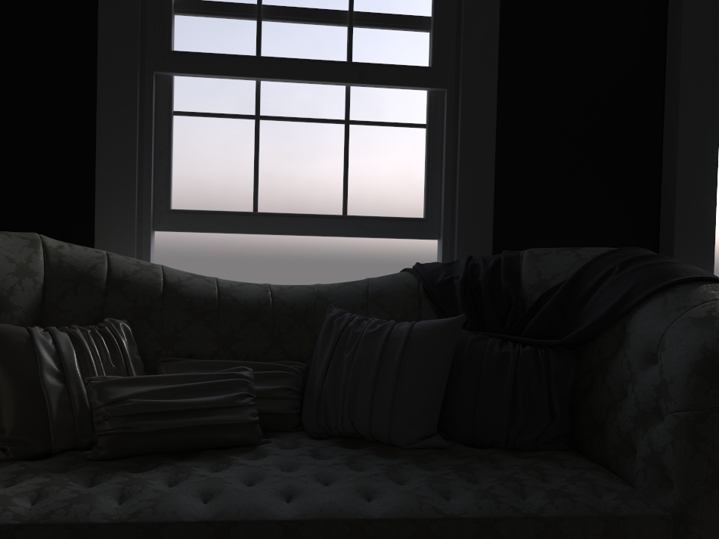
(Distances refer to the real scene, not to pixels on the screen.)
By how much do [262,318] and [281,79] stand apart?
1.21 metres

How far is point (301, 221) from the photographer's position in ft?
10.5

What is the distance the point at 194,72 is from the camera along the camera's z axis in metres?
3.08

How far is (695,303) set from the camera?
6.42ft

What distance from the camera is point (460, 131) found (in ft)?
10.5

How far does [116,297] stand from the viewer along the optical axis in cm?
247

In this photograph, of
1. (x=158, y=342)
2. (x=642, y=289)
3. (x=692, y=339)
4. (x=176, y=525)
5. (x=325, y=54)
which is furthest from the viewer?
(x=325, y=54)

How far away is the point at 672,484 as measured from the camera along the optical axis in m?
1.81

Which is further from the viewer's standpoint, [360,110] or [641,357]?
[360,110]

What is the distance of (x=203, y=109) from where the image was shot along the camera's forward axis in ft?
10.4

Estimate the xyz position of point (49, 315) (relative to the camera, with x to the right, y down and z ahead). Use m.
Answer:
(-1.10, 0.16, 2.38)

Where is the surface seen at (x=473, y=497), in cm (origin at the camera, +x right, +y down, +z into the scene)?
(30, 60, 175)

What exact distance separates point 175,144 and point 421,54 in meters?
1.24

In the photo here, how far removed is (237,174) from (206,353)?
1.04 m

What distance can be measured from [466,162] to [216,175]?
1.19m

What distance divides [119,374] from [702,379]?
1.77m

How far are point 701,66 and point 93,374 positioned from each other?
3.13m

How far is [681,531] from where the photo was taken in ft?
5.69

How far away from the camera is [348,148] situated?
3.24 meters

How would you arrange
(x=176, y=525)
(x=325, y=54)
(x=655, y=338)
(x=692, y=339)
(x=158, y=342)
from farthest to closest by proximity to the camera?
(x=325, y=54), (x=158, y=342), (x=655, y=338), (x=692, y=339), (x=176, y=525)

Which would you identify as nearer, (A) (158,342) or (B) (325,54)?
(A) (158,342)

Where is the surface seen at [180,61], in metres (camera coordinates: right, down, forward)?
(-0.82, -0.95, 3.07)

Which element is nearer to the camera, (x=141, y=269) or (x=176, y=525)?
(x=176, y=525)
